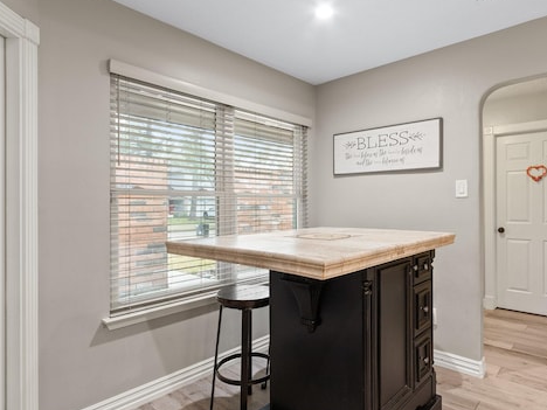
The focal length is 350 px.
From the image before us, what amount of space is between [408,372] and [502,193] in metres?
3.00

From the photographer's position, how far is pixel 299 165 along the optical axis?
10.9ft

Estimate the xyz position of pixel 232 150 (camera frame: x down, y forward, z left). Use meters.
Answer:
(-0.42, 2.72, 0.30)

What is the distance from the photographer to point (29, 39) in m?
1.74

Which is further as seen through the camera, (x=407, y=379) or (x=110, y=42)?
(x=110, y=42)

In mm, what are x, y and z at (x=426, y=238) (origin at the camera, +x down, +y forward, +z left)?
(153, 1548, -692)

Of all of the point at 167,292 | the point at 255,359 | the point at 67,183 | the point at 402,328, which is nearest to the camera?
the point at 402,328

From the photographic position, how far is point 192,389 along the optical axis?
7.71 feet

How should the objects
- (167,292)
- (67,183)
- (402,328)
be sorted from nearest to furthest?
(402,328), (67,183), (167,292)

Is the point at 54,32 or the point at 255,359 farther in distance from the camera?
the point at 255,359

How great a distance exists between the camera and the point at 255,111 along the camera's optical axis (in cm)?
282

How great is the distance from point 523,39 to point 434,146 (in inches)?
33.6

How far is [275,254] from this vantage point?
3.78ft

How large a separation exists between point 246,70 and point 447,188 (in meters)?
1.77

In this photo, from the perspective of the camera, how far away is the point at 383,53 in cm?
264

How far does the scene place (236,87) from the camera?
2717 mm

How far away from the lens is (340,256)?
1.07 meters

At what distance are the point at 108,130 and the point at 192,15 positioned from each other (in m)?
0.86

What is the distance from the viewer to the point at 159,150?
2314 mm

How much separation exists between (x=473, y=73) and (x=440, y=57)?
0.29 m

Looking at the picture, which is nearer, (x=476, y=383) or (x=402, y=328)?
(x=402, y=328)

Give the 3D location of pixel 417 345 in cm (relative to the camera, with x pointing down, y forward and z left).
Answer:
(70, 172, -72)

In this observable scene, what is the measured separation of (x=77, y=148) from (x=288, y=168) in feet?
5.67
